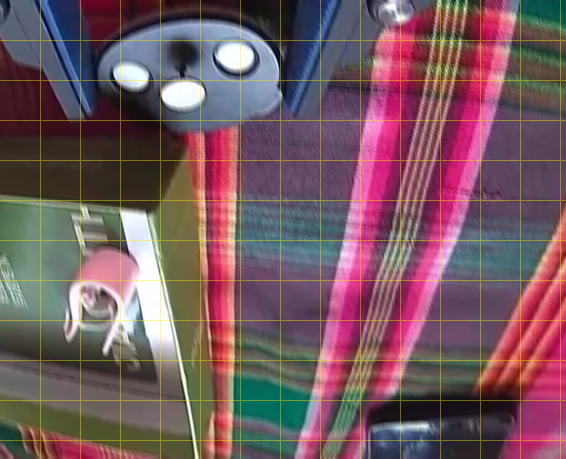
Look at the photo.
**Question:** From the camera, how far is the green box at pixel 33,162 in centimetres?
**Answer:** 13.3 cm

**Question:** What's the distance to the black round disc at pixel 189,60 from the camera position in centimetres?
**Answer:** 10.7 cm

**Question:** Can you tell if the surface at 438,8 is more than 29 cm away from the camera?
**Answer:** no

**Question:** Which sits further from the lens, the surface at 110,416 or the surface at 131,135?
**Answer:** the surface at 110,416

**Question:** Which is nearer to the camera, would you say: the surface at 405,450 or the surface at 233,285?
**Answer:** the surface at 233,285

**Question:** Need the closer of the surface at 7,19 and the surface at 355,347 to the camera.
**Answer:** the surface at 7,19

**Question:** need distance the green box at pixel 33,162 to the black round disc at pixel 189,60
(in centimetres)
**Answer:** 6.2 cm

